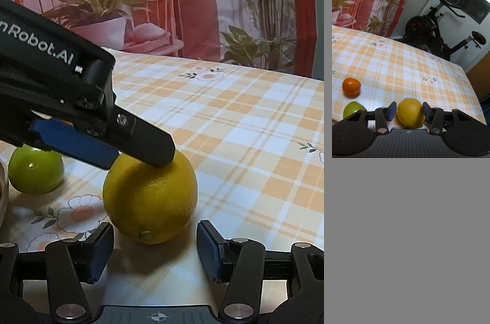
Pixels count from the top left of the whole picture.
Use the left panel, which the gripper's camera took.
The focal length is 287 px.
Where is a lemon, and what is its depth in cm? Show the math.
Pixel: (151, 199)
Edges: (103, 201), (197, 195)
Apparent size = √((197 − 103)² + (201 − 195)²) = 94 px
Physical size ≈ 5.0 cm
Distance from the camera = focal length × physical size ÷ apparent size = 287 × 5.0 ÷ 94 = 15.3 cm
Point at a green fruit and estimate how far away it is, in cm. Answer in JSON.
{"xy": [36, 171], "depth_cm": 20.8}
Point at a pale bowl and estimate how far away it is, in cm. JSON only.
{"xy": [1, 196], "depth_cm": 18.8}
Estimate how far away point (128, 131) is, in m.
0.12
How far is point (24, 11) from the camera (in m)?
0.07
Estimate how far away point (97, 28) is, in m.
0.64
